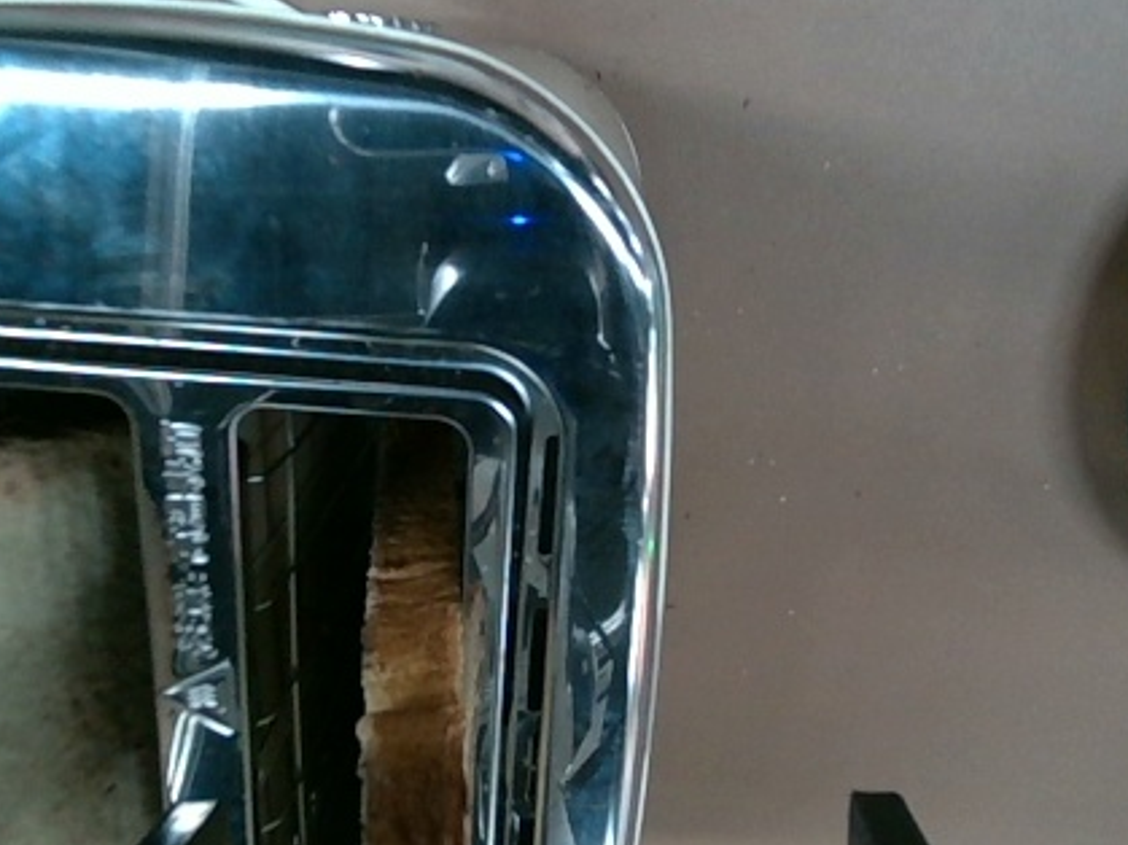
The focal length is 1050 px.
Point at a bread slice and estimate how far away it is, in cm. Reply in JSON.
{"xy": [415, 736], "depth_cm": 16.3}
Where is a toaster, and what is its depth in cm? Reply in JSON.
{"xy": [187, 211], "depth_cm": 14.5}
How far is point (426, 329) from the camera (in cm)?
15.2
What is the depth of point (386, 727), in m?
0.163
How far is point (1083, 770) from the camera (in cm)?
40.7
